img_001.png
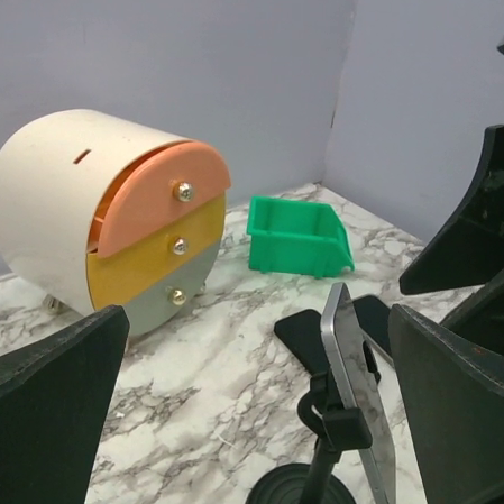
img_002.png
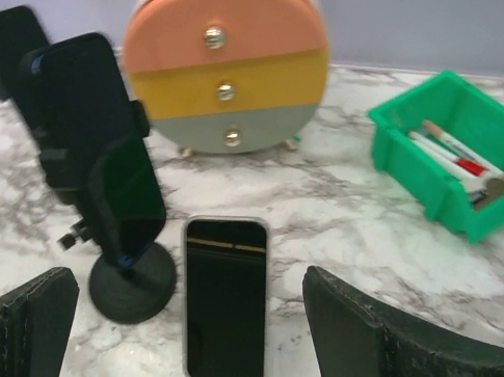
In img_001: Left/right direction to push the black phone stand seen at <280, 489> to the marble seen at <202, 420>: left.
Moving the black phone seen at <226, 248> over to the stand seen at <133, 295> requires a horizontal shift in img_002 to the left.
